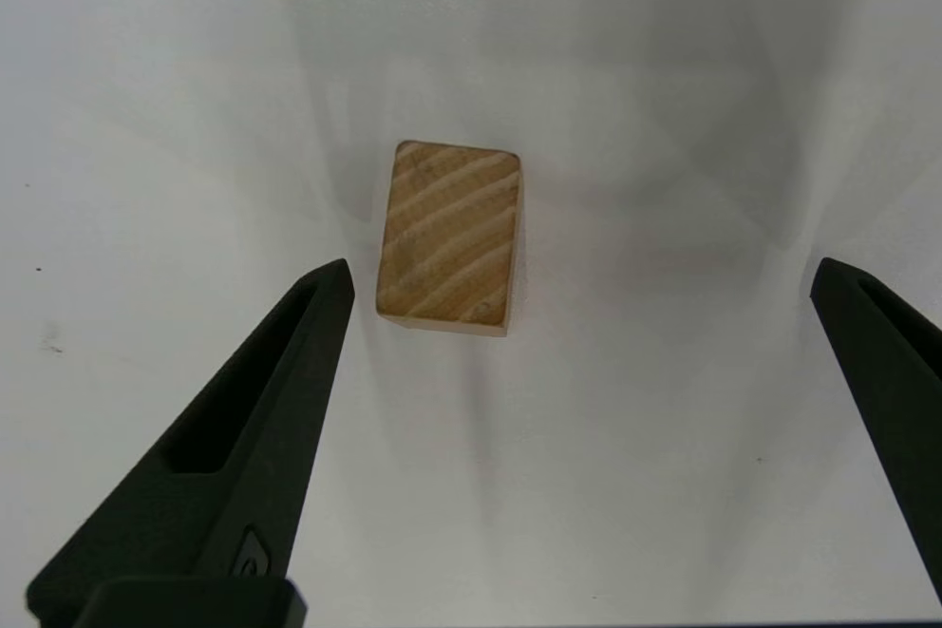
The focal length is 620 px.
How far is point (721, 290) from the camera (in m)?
0.140
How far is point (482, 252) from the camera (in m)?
0.120
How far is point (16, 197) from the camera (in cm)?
13.4
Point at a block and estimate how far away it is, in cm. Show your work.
Position in the image: (449, 236)
Opposite edges: (439, 329), (462, 147)
Size in pixels = sqrt((462 - 439)^2 + (329 - 147)^2) = 183 px
Actual size: about 3.6 cm
Distance from the camera = focal length * actual size / size in pixels = 620 * 3.6 / 183 = 12.2 cm
